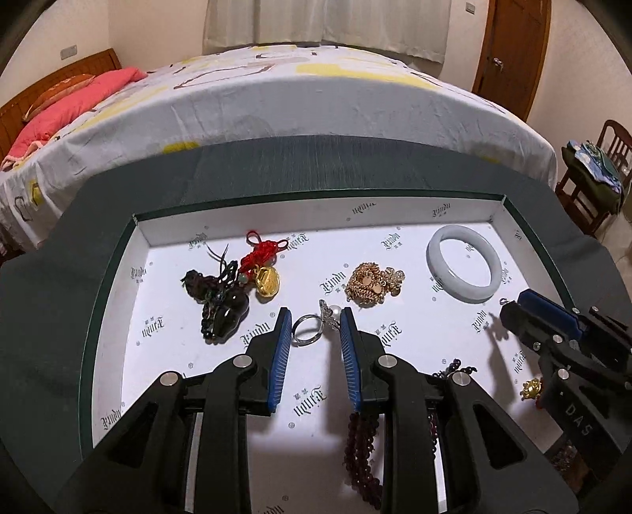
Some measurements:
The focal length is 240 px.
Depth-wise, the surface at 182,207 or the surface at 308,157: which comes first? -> the surface at 182,207
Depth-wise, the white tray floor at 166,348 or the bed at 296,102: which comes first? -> the white tray floor
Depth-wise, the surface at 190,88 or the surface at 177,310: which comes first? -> the surface at 177,310
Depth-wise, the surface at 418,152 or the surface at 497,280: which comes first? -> the surface at 497,280
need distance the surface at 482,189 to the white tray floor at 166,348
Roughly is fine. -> 15 inches
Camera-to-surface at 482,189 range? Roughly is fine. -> 10 inches
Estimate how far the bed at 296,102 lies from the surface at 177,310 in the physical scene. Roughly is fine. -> 13 inches
